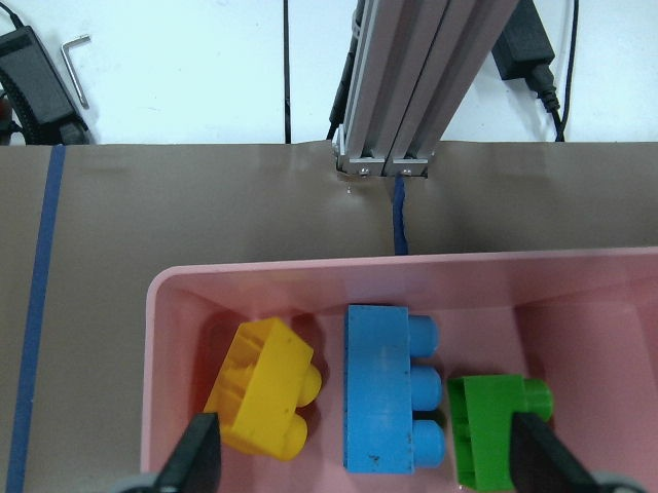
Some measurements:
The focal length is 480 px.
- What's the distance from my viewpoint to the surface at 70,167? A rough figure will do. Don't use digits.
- thirty-four centimetres
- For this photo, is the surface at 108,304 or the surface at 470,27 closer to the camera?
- the surface at 470,27
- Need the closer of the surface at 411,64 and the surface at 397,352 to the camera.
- the surface at 411,64
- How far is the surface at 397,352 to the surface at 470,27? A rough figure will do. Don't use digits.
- eighteen centimetres
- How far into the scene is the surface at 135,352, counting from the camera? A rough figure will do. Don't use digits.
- thirty-one centimetres
